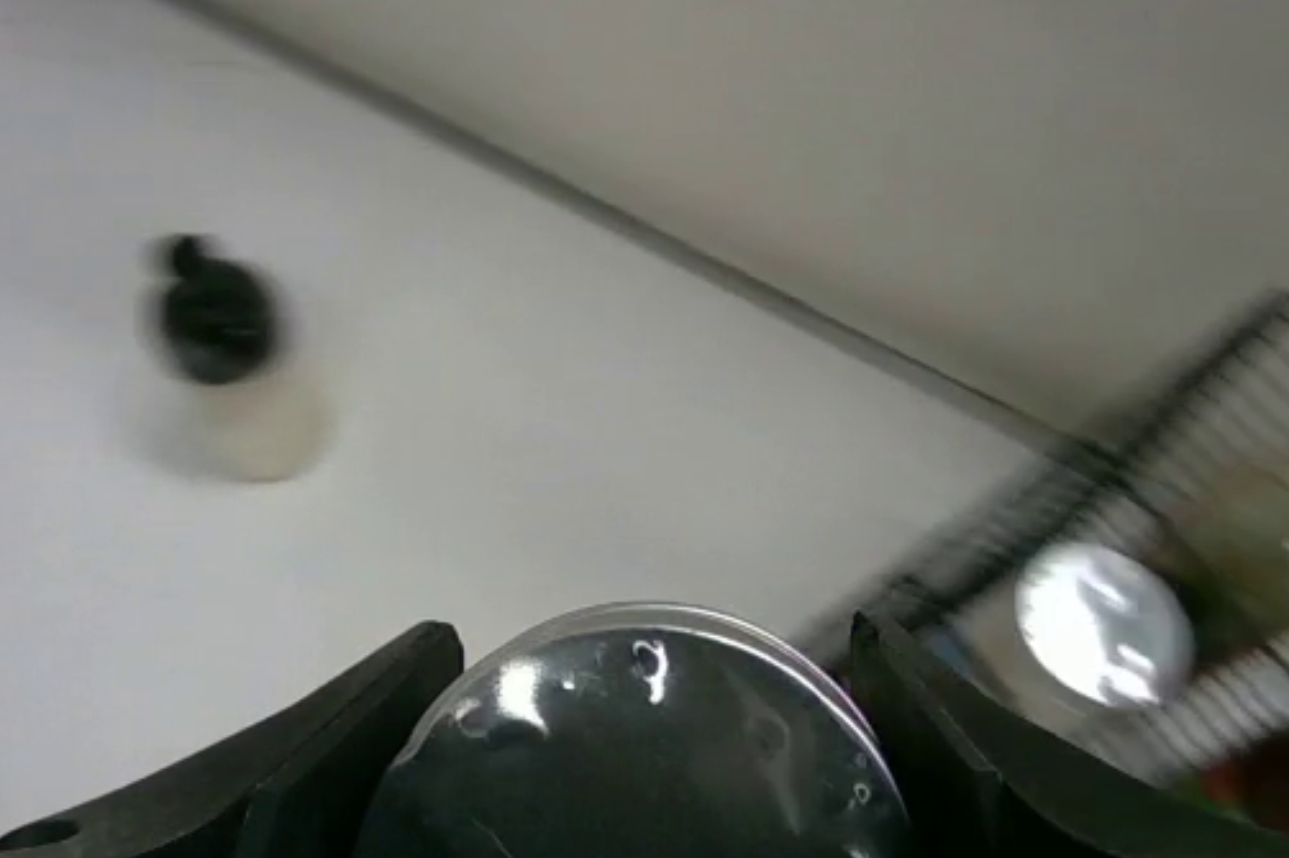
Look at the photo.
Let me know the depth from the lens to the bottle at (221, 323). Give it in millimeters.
444 mm.
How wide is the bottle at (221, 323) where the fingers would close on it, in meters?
0.051 m.
